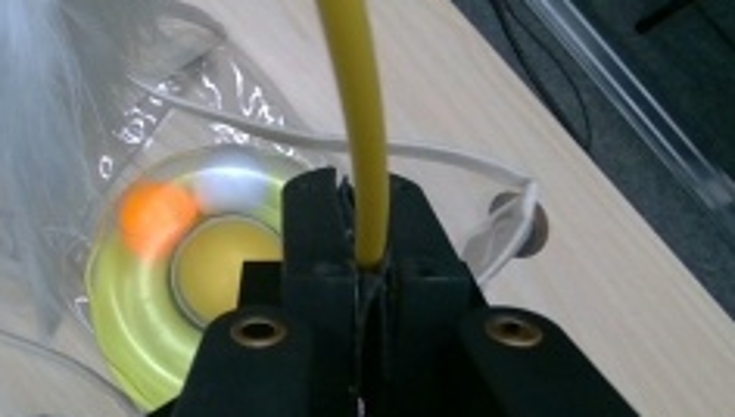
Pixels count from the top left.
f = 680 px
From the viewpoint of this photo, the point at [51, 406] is 40.2 cm away.
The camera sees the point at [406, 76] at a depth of 51.9 cm.
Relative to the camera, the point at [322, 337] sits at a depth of 8.3 cm.
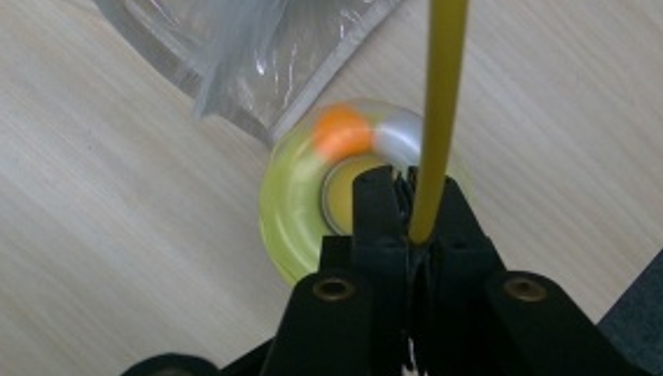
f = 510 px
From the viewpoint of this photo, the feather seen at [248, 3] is 32.0 cm away.
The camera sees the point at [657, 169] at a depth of 34.4 cm.
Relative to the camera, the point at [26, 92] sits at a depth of 32.6 cm.
